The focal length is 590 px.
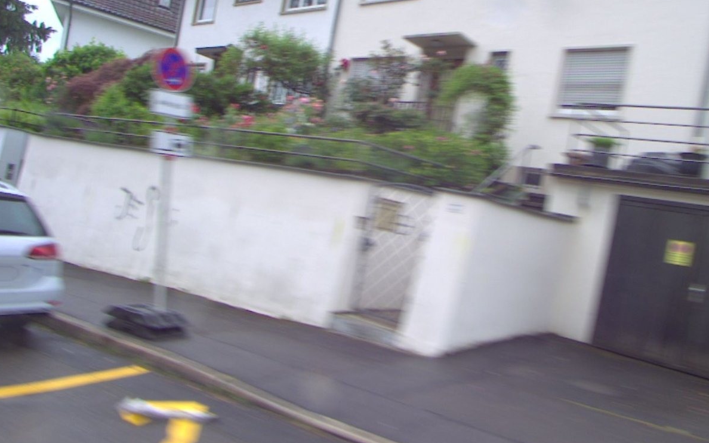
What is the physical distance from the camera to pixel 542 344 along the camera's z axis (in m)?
7.63

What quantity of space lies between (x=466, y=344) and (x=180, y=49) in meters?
4.31

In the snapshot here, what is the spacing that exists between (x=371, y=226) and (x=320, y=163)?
1.65 meters

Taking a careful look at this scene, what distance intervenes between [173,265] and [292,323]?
9.02 ft

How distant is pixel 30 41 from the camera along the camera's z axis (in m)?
38.0

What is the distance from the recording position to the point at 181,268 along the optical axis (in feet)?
30.7

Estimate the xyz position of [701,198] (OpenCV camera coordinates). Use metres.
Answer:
(4.51, -0.29, 7.29)

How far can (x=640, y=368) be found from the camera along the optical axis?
7035 millimetres

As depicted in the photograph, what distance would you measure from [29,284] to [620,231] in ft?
23.1

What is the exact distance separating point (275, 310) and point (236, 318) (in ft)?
1.86

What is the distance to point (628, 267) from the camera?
7.83m

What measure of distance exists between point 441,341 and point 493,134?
18.6 ft

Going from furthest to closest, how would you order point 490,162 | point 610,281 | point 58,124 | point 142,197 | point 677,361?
point 58,124 → point 490,162 → point 142,197 → point 610,281 → point 677,361

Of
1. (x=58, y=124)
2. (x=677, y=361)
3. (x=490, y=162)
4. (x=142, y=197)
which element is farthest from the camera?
(x=58, y=124)

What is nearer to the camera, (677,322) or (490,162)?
(677,322)

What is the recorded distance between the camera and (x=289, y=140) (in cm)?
959

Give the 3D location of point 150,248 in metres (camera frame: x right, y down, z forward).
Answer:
(-3.29, 0.42, 9.88)

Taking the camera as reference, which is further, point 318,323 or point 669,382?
point 318,323

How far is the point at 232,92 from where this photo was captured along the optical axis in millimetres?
14442

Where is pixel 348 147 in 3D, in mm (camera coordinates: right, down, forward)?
(-69, -1007, 8445)

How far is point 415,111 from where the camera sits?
12.9m

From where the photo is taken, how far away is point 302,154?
8636mm

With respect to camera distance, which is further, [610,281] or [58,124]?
[58,124]
